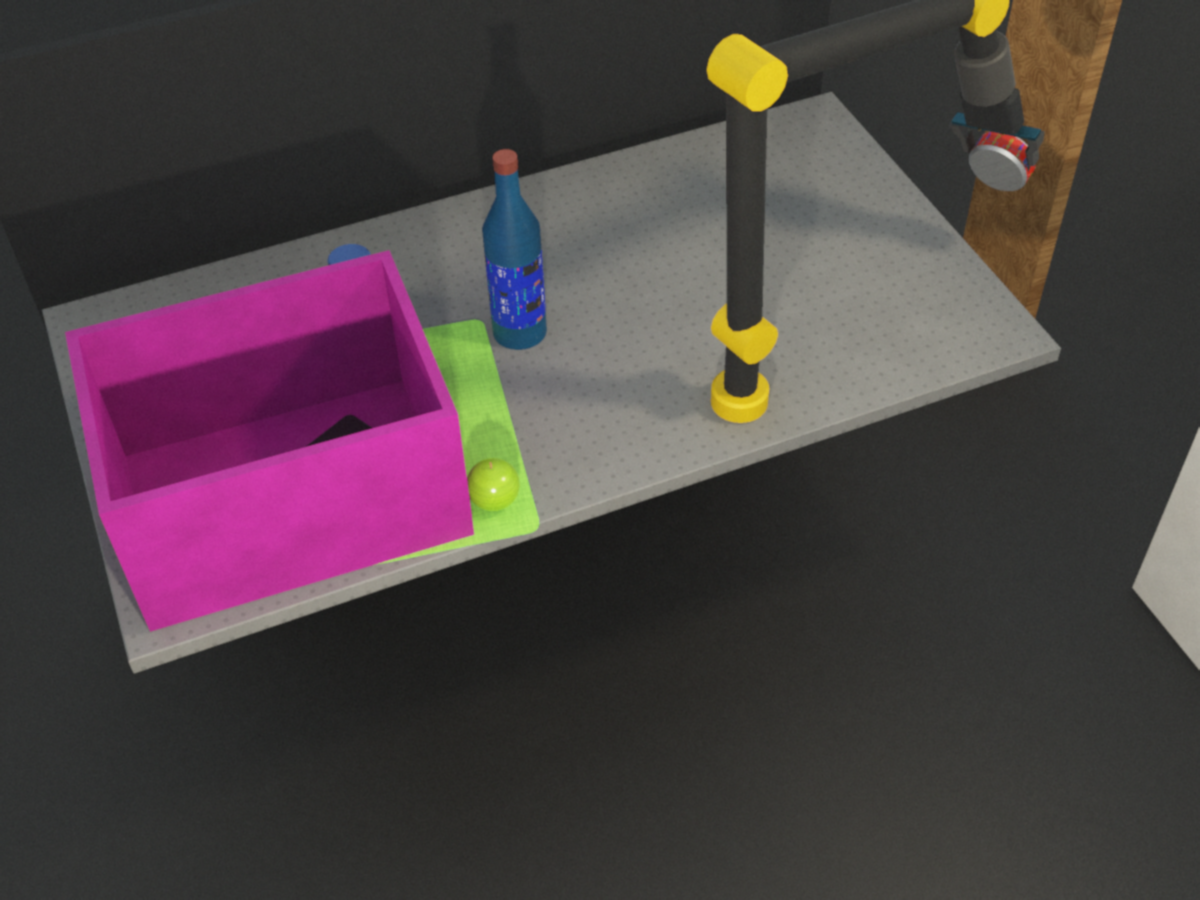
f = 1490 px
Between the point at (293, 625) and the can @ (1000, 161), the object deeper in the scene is the point at (293, 625).
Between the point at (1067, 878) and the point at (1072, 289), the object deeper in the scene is the point at (1072, 289).
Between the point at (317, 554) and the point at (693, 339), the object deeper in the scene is the point at (693, 339).
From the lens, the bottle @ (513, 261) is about 1.93 m away.
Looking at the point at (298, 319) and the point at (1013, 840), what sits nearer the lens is the point at (298, 319).
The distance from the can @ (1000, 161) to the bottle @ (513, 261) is 0.67 m.
